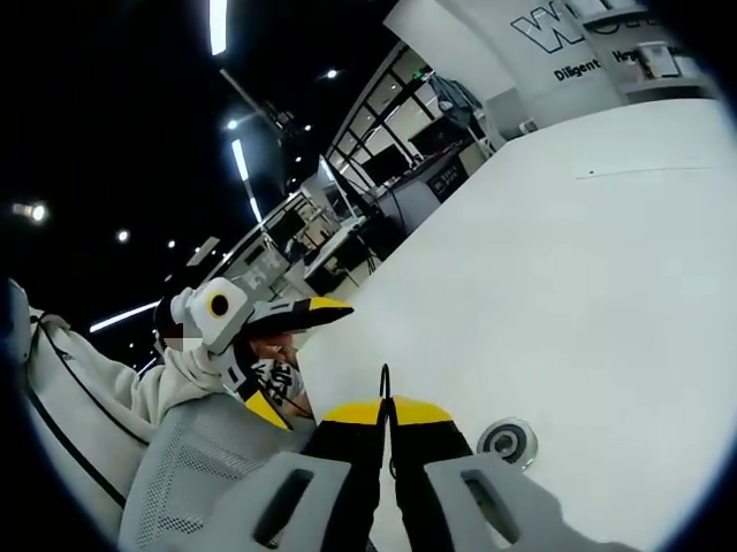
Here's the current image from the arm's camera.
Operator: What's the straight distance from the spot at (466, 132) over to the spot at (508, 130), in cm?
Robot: 43.1 centimetres.
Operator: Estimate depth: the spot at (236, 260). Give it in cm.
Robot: 464.9 centimetres.
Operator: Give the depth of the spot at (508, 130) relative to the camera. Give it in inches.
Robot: 65.4 inches.
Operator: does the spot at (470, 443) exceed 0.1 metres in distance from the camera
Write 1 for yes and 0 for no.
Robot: 1
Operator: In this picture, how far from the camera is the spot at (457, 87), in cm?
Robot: 158.7 centimetres.
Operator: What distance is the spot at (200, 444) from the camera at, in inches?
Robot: 7.0 inches.
